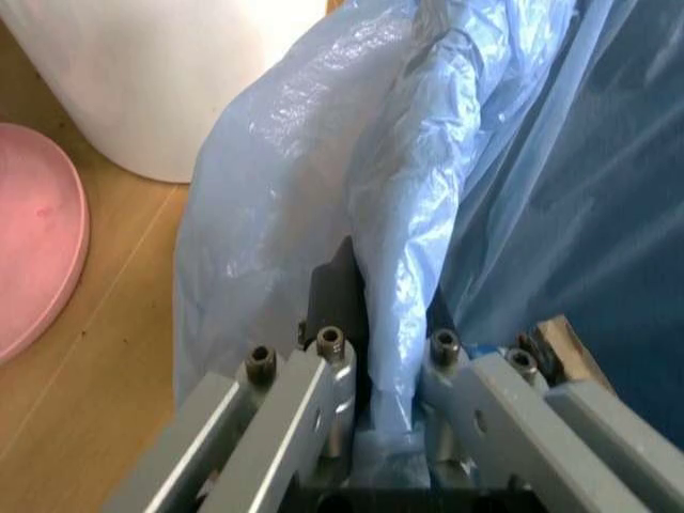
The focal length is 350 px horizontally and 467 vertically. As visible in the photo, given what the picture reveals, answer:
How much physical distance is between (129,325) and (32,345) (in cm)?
9.1

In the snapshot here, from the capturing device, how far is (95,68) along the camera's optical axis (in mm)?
290

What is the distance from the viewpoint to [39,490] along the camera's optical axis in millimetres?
319

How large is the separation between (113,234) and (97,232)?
0.70 inches

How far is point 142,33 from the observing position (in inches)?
10.31

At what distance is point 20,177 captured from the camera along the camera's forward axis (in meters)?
0.382

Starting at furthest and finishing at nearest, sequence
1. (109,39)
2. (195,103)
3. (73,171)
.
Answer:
(73,171) → (195,103) → (109,39)

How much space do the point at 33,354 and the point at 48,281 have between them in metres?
0.056

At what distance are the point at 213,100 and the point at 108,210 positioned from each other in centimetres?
17.8

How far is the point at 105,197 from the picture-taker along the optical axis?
40.2cm

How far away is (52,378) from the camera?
344mm

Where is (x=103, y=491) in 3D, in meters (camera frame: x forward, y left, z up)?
(0.323, 0.221, -0.163)

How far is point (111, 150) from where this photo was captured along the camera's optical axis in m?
0.386

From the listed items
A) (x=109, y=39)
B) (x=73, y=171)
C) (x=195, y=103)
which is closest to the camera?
(x=109, y=39)

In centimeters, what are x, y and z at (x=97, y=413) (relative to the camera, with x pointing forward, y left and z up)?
(34.1, 23.9, -11.5)

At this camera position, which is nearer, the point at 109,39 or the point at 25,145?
the point at 109,39

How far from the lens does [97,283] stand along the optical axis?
0.375 meters

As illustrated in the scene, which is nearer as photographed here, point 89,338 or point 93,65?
point 93,65

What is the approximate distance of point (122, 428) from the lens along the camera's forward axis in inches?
13.41

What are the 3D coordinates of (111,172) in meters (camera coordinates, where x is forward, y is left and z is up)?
(0.411, 0.271, 0.076)

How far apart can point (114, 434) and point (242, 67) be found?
11.48 inches

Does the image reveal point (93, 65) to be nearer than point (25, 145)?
Yes

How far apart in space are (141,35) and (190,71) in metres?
0.041
